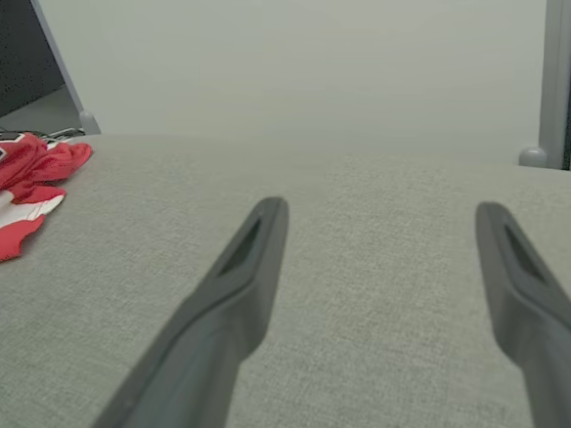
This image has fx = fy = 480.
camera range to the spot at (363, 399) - 21.8 centimeters
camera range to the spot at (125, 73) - 102.4 centimeters
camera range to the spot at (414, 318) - 24.9 centimeters
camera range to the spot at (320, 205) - 37.1 centimeters
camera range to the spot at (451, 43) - 61.0 centimeters
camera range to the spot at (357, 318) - 25.9 centimeters
